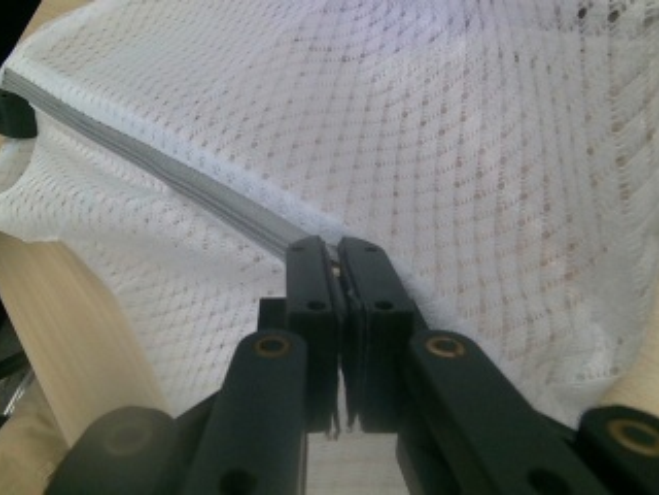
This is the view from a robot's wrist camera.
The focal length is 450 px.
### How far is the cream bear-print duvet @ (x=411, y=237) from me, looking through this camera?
I'd need a view that shows the cream bear-print duvet, and this one doesn't.

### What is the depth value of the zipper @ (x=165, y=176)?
17.6 cm

